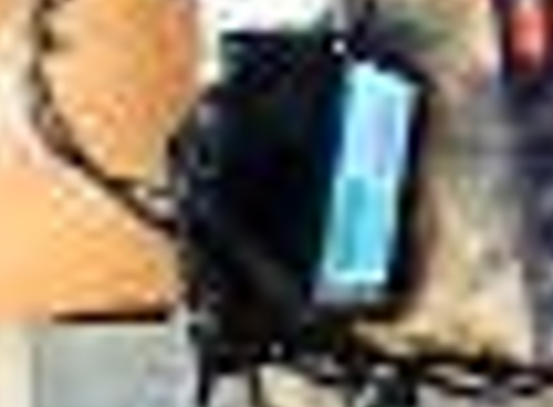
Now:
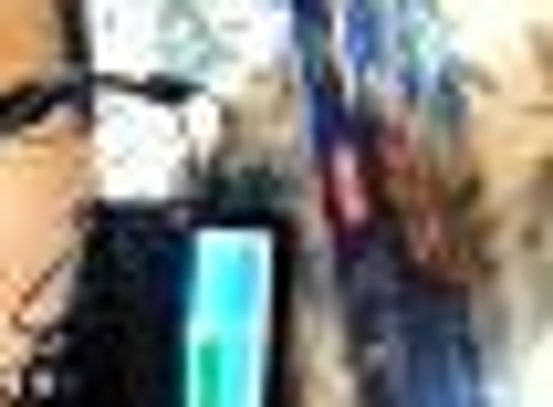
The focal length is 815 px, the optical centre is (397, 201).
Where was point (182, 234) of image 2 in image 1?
[338, 66]
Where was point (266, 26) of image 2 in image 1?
out of view
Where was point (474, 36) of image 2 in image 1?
out of view
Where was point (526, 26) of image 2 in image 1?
out of view
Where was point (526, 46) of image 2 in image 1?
out of view
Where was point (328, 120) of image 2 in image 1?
out of view
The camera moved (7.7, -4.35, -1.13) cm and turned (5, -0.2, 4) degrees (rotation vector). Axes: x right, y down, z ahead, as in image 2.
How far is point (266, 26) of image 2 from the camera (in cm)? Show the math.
In image 1: out of view, so can't triangulate
Depth: about 50.9 cm
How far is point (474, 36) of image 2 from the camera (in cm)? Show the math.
In image 1: out of view, so can't triangulate
Depth: about 43.6 cm
